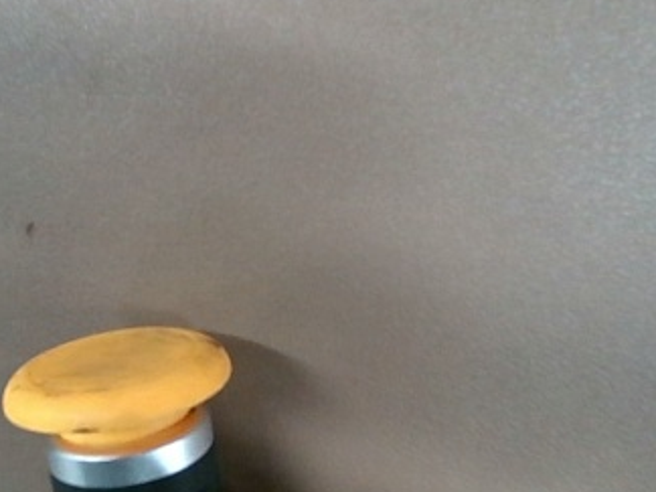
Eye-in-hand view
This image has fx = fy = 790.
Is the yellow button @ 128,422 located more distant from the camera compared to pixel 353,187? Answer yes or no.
no

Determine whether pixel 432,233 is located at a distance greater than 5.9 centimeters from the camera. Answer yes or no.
yes

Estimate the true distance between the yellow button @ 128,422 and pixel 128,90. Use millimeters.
approximately 60 millimeters

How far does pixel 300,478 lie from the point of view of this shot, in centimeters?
approximately 15.1 centimeters

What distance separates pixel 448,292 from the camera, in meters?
approximately 0.144 meters

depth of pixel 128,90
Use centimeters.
approximately 14.1 centimeters

